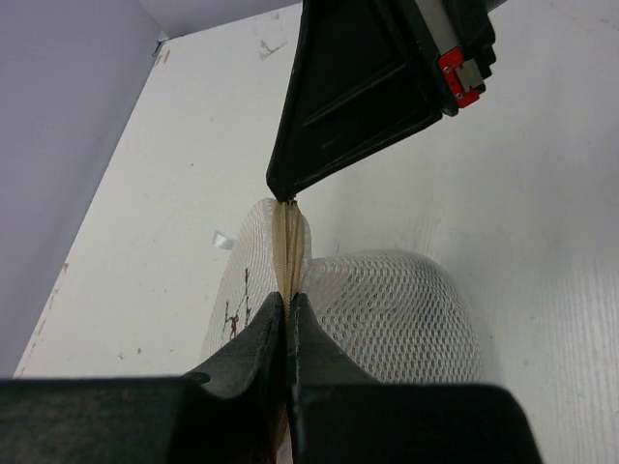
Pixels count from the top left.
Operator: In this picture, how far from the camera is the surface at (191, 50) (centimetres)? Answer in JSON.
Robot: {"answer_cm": 65.0}
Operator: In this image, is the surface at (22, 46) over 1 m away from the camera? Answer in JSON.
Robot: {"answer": false}
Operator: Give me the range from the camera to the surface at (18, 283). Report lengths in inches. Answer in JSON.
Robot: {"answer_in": 20.8}
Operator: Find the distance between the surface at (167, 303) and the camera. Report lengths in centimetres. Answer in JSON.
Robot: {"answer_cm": 43.5}
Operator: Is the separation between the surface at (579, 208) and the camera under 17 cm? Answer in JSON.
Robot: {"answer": false}
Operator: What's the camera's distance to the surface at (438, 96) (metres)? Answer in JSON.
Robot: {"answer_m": 0.136}
